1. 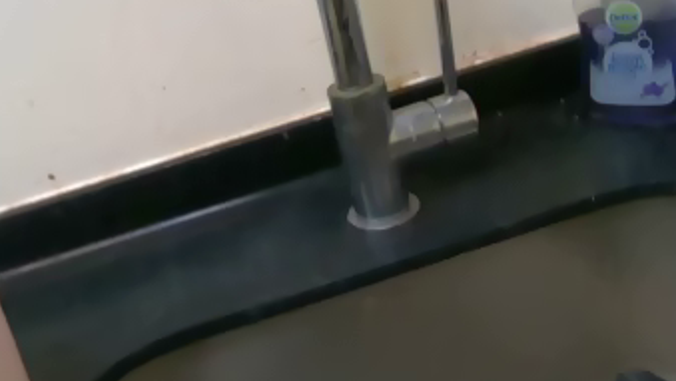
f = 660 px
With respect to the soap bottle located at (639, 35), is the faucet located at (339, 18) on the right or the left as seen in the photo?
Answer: Left
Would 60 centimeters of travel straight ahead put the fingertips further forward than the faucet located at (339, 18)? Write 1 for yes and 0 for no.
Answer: 1
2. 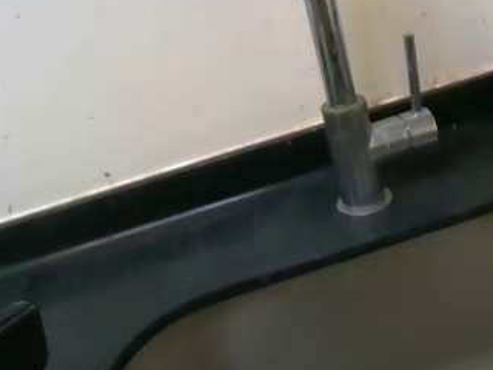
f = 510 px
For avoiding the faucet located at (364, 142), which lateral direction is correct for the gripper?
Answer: Left
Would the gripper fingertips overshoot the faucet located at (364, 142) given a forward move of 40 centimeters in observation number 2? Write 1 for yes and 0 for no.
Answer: 1
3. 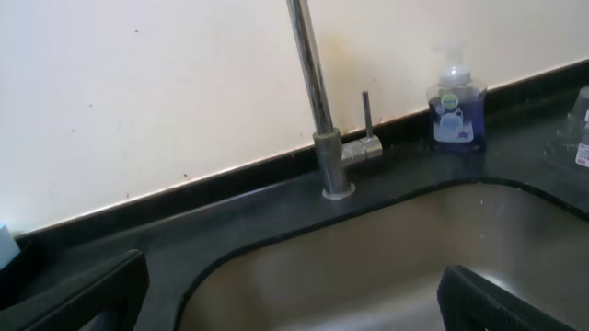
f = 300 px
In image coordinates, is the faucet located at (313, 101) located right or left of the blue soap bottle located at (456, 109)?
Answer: Left
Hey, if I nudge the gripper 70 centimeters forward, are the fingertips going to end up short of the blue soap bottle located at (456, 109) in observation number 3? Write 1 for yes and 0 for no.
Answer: 0
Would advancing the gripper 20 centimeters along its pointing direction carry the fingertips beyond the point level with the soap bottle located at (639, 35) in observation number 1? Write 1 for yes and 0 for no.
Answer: 0
